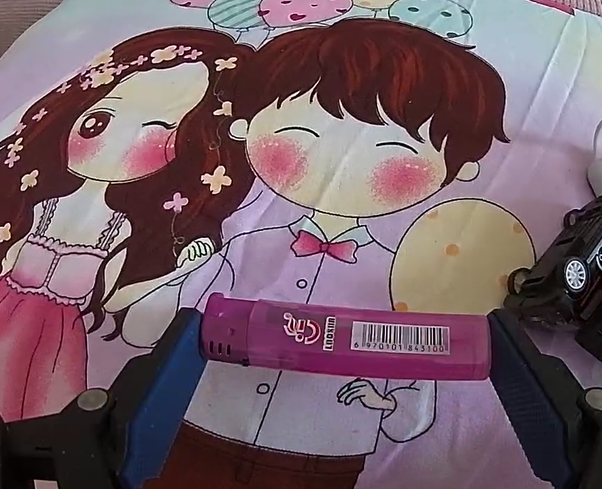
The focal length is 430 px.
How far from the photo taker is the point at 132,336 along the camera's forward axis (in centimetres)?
15.2

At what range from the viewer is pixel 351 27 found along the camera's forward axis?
0.231 metres

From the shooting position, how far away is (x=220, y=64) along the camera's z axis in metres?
0.219

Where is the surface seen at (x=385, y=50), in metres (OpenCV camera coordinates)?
(0.046, -0.109, 0.217)

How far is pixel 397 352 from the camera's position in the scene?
0.103m

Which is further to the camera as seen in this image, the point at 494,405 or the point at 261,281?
the point at 261,281

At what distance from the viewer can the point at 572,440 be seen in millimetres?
61

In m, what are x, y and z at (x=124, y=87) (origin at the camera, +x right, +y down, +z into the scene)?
(-0.103, -0.087, 0.217)

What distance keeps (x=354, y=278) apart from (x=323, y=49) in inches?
5.37

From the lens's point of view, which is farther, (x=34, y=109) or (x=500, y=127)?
(x=34, y=109)

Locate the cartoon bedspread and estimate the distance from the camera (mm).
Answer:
[67,280], 166 mm

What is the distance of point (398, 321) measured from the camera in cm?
10.8

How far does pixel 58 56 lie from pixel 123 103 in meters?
0.103

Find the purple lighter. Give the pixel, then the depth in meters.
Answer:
(346, 345), 0.106 meters

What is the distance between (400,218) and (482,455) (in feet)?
0.323

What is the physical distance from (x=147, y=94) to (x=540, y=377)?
0.721ft

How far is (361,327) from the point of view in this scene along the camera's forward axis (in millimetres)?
108

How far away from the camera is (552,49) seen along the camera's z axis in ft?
0.706

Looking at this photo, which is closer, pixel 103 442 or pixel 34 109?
pixel 103 442
